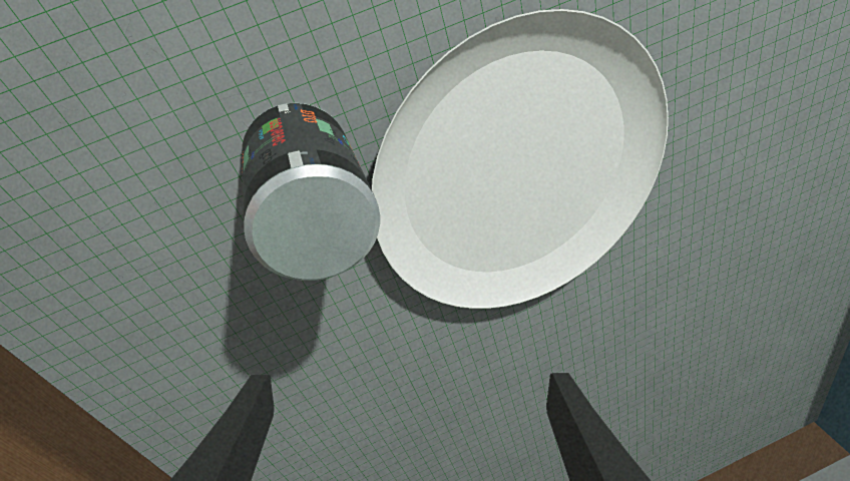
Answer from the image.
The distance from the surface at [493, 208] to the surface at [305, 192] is 21.6 centimetres.
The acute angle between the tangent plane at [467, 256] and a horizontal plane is 0°.
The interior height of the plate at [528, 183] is 1.7 centimetres.
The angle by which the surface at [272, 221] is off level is 0°.
